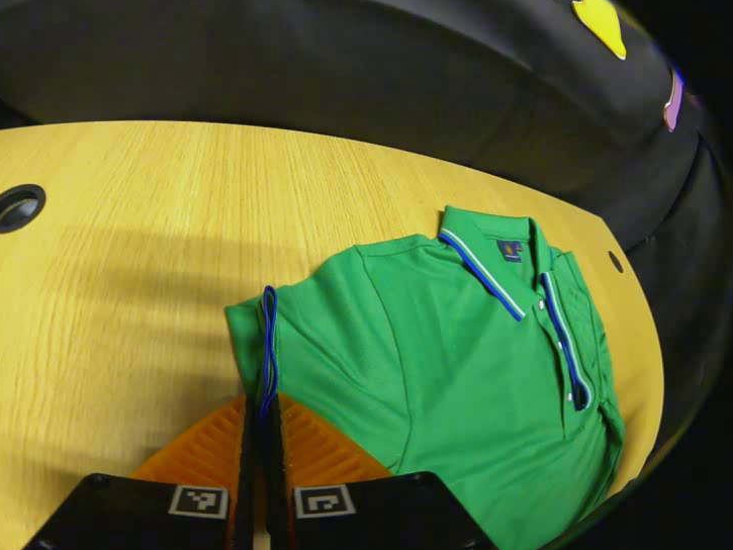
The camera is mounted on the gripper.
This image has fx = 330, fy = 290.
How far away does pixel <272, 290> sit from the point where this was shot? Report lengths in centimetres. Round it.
16 cm
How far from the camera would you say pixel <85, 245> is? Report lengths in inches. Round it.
5 in
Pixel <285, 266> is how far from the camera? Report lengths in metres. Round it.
0.18 m
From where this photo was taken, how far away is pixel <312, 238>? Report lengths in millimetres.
204 mm
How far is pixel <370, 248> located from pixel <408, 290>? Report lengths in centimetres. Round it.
4 cm
